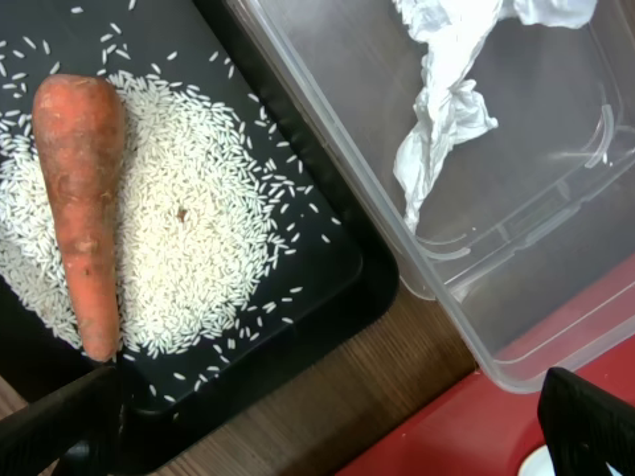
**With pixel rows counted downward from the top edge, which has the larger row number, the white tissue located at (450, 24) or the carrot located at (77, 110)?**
the carrot

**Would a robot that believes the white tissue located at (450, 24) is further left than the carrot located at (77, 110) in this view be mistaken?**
yes

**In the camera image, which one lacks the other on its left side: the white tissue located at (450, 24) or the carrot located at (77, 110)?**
the carrot

